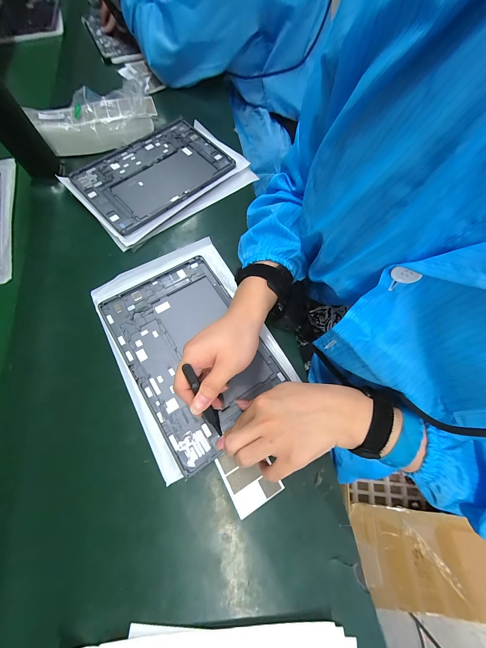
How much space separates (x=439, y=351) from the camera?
18.5 centimetres

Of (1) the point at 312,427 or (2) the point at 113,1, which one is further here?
(2) the point at 113,1

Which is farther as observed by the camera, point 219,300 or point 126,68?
point 126,68

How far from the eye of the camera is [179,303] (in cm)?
34.9

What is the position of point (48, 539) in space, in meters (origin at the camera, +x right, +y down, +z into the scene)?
(-0.200, 0.222, 0.242)

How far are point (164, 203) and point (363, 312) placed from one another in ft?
1.24

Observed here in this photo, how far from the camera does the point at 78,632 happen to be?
0.22 meters

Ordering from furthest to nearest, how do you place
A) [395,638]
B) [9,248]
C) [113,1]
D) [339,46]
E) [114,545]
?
1. [395,638]
2. [113,1]
3. [9,248]
4. [114,545]
5. [339,46]

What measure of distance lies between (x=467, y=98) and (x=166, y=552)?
429mm

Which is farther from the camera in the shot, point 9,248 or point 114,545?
point 9,248

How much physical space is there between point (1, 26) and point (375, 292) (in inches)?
49.31

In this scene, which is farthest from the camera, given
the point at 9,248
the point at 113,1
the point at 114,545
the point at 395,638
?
the point at 395,638

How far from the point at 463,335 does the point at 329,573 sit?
0.27 metres

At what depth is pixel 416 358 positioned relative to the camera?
20.1cm

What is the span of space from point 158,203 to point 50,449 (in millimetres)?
391

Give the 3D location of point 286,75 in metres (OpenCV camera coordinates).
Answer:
(0.111, -0.630, 0.597)

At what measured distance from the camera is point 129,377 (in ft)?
0.98

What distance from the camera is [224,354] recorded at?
0.24 m

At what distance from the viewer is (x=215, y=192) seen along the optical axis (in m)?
0.43

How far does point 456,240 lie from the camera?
15.1cm

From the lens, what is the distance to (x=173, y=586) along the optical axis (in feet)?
0.78

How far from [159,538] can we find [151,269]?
13.33 inches

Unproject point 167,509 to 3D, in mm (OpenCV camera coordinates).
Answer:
(-83, 204, 260)
